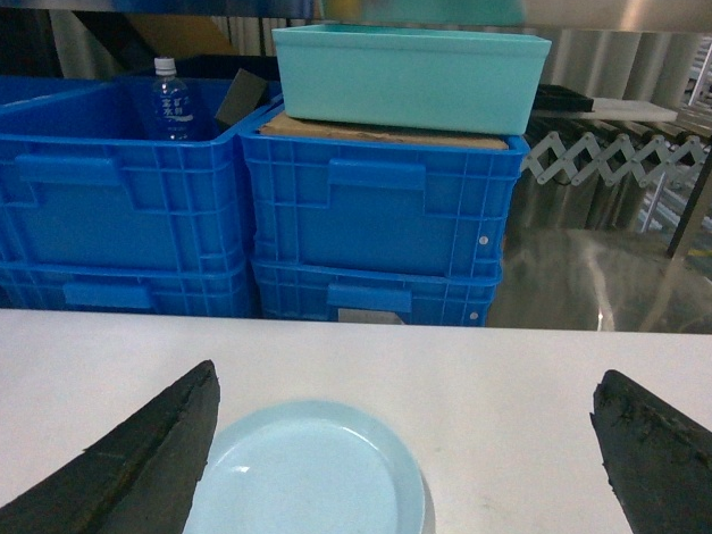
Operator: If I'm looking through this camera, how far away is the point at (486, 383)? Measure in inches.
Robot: 18.2 in
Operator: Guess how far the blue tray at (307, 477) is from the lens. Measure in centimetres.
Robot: 36.0 cm
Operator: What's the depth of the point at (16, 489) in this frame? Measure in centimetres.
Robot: 35.5 cm
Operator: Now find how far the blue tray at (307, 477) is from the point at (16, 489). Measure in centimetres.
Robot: 22.4 cm
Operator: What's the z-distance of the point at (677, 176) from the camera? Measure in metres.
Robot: 1.367 m
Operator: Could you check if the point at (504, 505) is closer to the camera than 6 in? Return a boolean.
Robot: False
